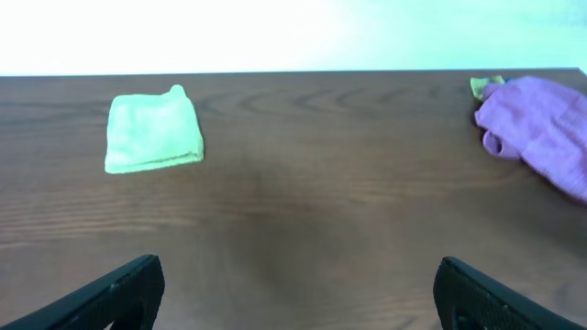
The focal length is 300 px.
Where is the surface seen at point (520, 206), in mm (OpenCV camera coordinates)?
(418, 77, 549)

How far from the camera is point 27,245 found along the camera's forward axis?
0.39 m

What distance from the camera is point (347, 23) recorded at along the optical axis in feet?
2.13

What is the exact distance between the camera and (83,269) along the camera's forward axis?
0.39 m

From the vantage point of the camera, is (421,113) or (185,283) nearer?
(185,283)

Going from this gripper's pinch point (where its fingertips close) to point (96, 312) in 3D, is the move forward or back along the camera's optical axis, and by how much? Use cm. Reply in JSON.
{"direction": "back", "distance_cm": 2.9}

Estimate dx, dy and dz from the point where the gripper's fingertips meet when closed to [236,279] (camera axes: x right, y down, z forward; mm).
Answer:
(-81, 122, 311)

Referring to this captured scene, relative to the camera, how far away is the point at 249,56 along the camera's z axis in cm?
65.7

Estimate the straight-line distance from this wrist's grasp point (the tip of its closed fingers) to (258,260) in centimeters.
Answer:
35.0

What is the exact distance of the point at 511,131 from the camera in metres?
0.63

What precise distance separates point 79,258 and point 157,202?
120 millimetres

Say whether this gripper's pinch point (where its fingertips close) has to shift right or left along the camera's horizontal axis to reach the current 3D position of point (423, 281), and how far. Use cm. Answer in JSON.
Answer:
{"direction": "right", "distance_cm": 19.0}

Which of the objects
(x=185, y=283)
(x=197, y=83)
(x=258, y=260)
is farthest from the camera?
(x=197, y=83)

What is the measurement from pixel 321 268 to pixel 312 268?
0.01 metres

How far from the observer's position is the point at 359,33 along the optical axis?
67.2 centimetres

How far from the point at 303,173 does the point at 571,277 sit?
469 millimetres

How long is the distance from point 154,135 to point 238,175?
0.496 feet

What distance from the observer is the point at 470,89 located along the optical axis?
739mm

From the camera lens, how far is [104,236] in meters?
0.41

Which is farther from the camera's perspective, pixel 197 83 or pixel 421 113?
pixel 421 113

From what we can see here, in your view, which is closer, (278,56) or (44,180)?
(44,180)

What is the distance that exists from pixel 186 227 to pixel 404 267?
13.09 inches

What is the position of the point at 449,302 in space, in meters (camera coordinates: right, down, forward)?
(0.045, 0.040, 0.086)

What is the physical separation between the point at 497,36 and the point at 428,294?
692mm

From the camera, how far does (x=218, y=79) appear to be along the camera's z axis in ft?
2.08

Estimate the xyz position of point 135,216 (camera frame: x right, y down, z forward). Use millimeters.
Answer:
(-237, 76, 436)

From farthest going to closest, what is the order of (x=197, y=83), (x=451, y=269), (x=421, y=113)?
(x=421, y=113), (x=197, y=83), (x=451, y=269)
